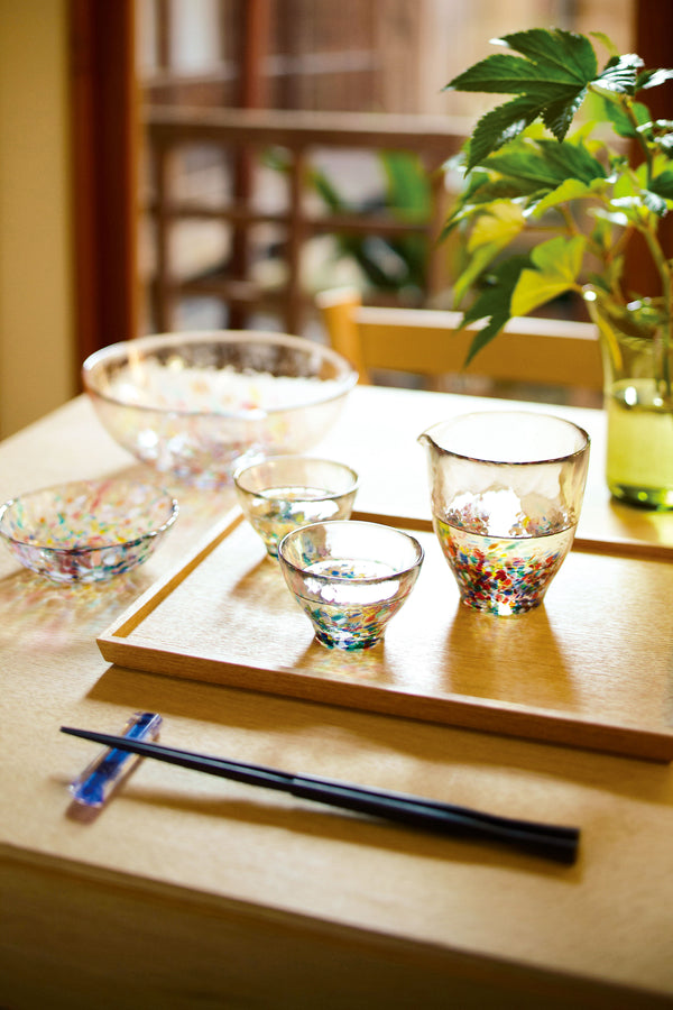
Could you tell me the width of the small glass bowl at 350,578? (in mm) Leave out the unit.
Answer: 65
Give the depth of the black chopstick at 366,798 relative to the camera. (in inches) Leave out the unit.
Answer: 26.3
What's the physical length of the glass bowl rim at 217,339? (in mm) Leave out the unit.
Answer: 192
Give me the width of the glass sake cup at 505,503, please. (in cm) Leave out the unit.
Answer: 10.5
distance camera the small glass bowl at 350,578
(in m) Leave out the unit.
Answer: 0.777
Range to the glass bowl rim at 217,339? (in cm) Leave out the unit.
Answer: 111.2
